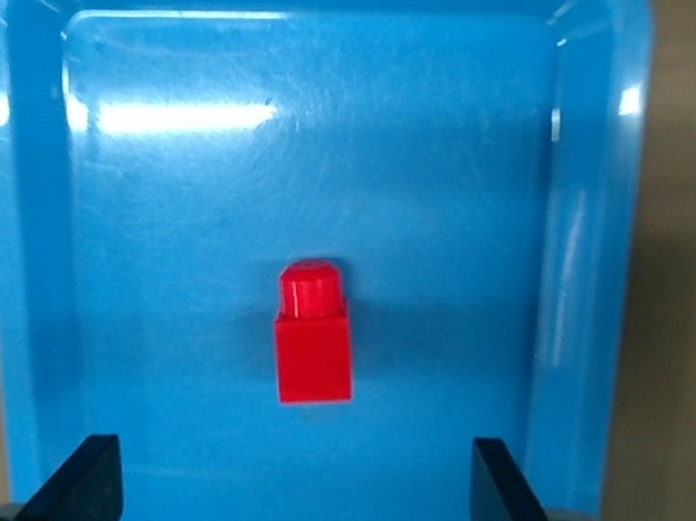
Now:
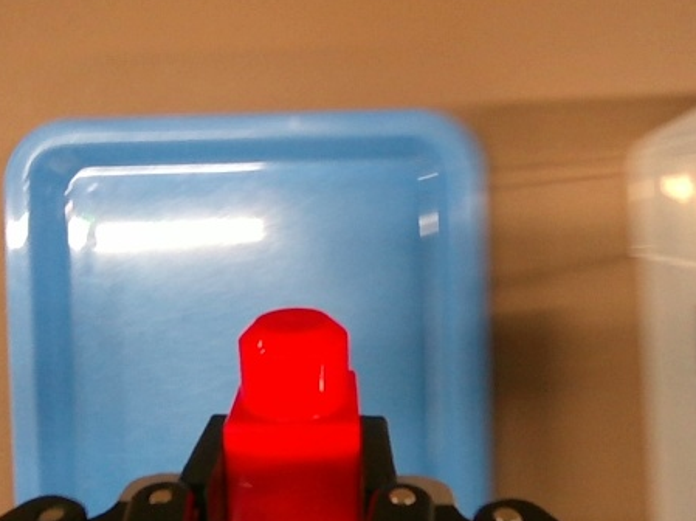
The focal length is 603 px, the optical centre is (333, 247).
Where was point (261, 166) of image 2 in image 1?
[335, 14]
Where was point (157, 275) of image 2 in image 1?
[186, 162]
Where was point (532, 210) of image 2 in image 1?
out of view
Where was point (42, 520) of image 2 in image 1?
on the gripper
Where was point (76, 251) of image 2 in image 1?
[77, 126]
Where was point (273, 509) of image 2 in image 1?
moved
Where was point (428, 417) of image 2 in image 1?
[533, 364]
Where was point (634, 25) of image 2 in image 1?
out of view
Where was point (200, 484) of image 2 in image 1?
on the gripper
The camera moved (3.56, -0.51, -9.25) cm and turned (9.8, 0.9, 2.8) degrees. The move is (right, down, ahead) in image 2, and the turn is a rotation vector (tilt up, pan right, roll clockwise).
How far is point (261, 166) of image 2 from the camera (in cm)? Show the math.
In image 1: (335, 14)
Lens distortion: small
Without the rotation = (335, 14) rotated by (-9.8, -0.9, -2.8) degrees = (317, 127)
Shift in x = 317 − 261 = 56 px
Pixels from centre = 317 − 333 = -16 px
Depth = (focal length × move right − pixels from centre × move ahead) / shift = (603 × 3.56 − (-16) × (-9.25)) / 56 = (2146.68 − 148) / 56 = 1998.68 / 56 = 35.7 cm
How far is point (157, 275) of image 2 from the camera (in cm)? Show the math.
In image 1: (186, 162)
Lens distortion: small
Without the rotation = (186, 162) rotated by (-9.8, -0.9, -2.8) degrees = (176, 273)
Shift in x = 176 − 157 = 19 px
Pixels from centre = 176 − 333 = -157 px
Depth = (focal length × move right − pixels from centre × move ahead) / shift = (603 × 3.56 − (-157) × (-9.25)) / 19 = (2146.68 − 1452.25) / 19 = 694.43 / 19 = 36.5 cm
